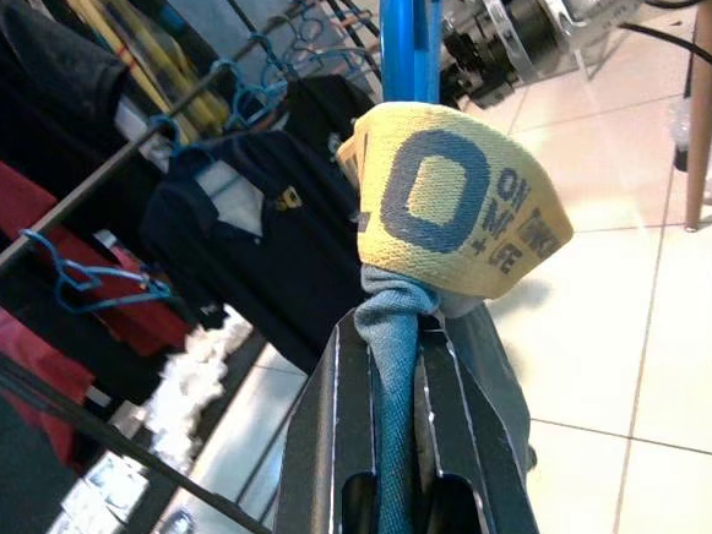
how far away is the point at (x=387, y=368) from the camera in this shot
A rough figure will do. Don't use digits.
Three inches.

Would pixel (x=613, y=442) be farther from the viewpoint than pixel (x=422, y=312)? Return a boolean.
True

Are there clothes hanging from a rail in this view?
Yes, several garments are hanging from a metal rail on the left.

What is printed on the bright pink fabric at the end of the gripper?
The fabric there with printing on it is yellow, not pink, and it shows dark letters including a large O.

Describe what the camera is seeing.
A dark gripper holds a piece of fabric that has a yellow printed part and a blue-grey part. To the left, dark and red garments and blue hangers are on a metal rail, and the floor has pale tiles. Part of some silver and black machinery shows at the top right.

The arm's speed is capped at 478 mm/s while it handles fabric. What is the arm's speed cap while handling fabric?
478 mm/s

